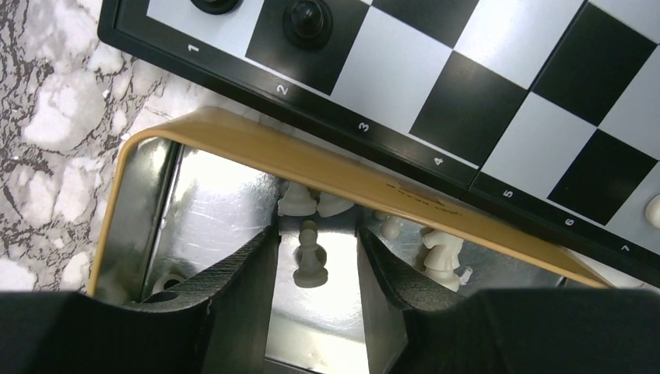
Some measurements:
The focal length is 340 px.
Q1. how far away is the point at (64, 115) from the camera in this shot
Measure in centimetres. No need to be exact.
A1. That's 13 centimetres.

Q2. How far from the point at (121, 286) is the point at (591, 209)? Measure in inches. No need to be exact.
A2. My estimate is 7 inches.

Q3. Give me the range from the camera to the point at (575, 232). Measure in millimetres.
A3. About 141 millimetres from the camera.

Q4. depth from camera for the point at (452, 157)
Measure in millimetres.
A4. It's 127 millimetres away.

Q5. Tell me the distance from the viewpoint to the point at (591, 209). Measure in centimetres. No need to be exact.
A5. That's 14 centimetres.

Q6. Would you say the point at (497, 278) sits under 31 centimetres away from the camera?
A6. Yes

